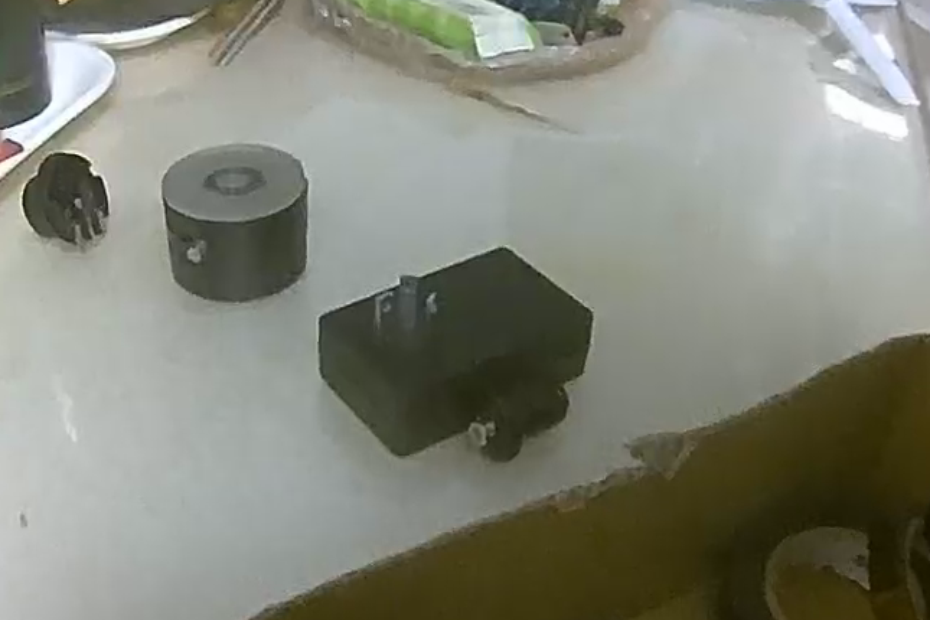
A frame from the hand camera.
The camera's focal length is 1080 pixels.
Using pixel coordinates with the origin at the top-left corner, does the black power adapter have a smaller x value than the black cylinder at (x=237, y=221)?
no
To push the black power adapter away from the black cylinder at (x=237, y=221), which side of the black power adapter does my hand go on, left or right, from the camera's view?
left
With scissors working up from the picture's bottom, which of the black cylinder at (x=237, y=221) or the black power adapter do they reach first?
the black power adapter
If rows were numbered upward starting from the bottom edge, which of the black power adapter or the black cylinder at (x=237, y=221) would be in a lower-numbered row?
the black power adapter
